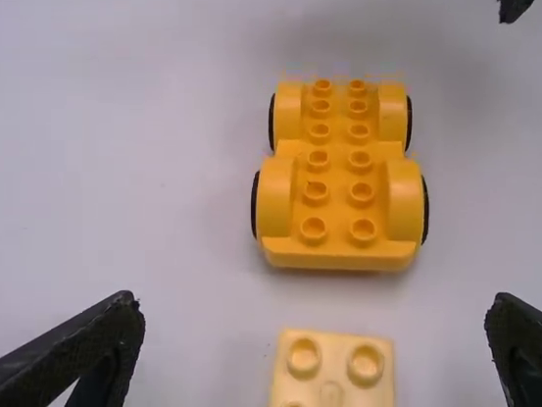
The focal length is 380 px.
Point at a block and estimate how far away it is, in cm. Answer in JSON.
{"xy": [324, 370], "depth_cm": 10.1}
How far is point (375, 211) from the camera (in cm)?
13.4
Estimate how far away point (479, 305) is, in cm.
13.3
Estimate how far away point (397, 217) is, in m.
0.12
